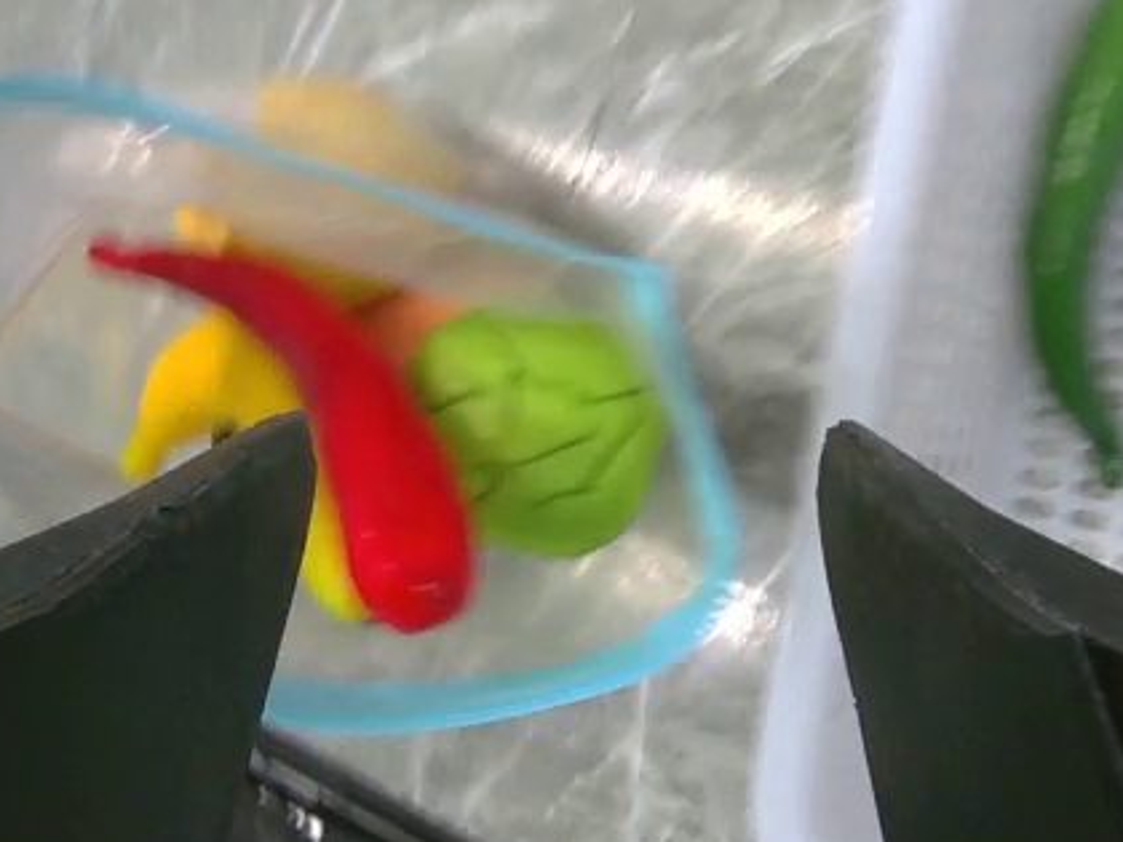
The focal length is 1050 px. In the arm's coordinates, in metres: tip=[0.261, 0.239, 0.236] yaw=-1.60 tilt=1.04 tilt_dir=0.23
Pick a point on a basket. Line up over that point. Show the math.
Basket: pixel (929, 191)
Going straight down, the gripper lands at: (850, 438)
Error right in the picture ≈ 0.038 m
Error up in the picture ≈ 0.061 m
Picture right, in the arm's axes = (cos(yaw), sin(yaw)) = (cos(-1.60), sin(-1.60)) = (-0.029, -1.000)
Picture up, in the arm's axes = (-sin(yaw), cos(yaw)) = (1.000, -0.029)
Move = error right × picture right + error up × picture up = 0.038 × (-0.029, -1.000) + 0.061 × (1.000, -0.029) = (0.060, -0.040) m
Target = tip + move = (0.261, 0.239) + (0.060, -0.040) = (0.321, 0.199) m
Distance to move = √(0.060² + (-0.040)²) = 0.072 m
Lined up to begin with (within 0.02 m)? 0.072 ≥ 0.02, so no
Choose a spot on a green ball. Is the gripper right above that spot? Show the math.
Green ball: pixel (544, 437)
Going straight down, the gripper lands at: (850, 438)
Error right in the picture ≈ -0.049 m
Error up in the picture ≈ 0.001 m
Picture right, in the arm's axes = (cos(yaw), sin(yaw)) = (cos(-1.60), sin(-1.60)) = (-0.029, -1.000)
Picture up, in the arm's axes = (-sin(yaw), cos(yaw)) = (1.000, -0.029)
Move = error right × picture right + error up × picture up = -0.049 × (-0.029, -1.000) + 0.001 × (1.000, -0.029) = (0.002, 0.049) m
Target = tip + move = (0.261, 0.239) + (0.002, 0.049) = (0.263, 0.288) m
Distance to move = √(0.002² + 0.049²) = 0.049 m
Lined up (within 0.02 m)? 0.049 ≥ 0.02, so no
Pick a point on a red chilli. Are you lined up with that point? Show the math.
Red chilli: pixel (354, 421)
Going straight down, the gripper lands at: (850, 438)
Error right in the picture ≈ -0.076 m
Error up in the picture ≈ 0.004 m
Picture right, in the arm's axes = (cos(yaw), sin(yaw)) = (cos(-1.60), sin(-1.60)) = (-0.029, -1.000)
Picture up, in the arm's axes = (-sin(yaw), cos(yaw)) = (1.000, -0.029)
Move = error right × picture right + error up × picture up = -0.076 × (-0.029, -1.000) + 0.004 × (1.000, -0.029) = (0.006, 0.076) m
Target = tip + move = (0.261, 0.239) + (0.006, 0.076) = (0.267, 0.315) m
Distance to move = √(0.006² + 0.076²) = 0.076 m
Lined up (within 0.02 m)? 0.076 ≥ 0.02, so no
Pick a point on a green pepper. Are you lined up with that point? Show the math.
Green pepper: pixel (1102, 161)
Going straight down, the gripper lands at: (850, 438)
Error right in the picture ≈ 0.081 m
Error up in the picture ≈ 0.080 m
Picture right, in the arm's axes = (cos(yaw), sin(yaw)) = (cos(-1.60), sin(-1.60)) = (-0.029, -1.000)
Picture up, in the arm's axes = (-sin(yaw), cos(yaw)) = (1.000, -0.029)
Move = error right × picture right + error up × picture up = 0.081 × (-0.029, -1.000) + 0.080 × (1.000, -0.029) = (0.078, -0.083) m
Target = tip + move = (0.261, 0.239) + (0.078, -0.083) = (0.339, 0.156) m
Distance to move = √(0.078² + (-0.083)²) = 0.114 m
Lined up (within 0.02 m)? 0.114 ≥ 0.02, so no
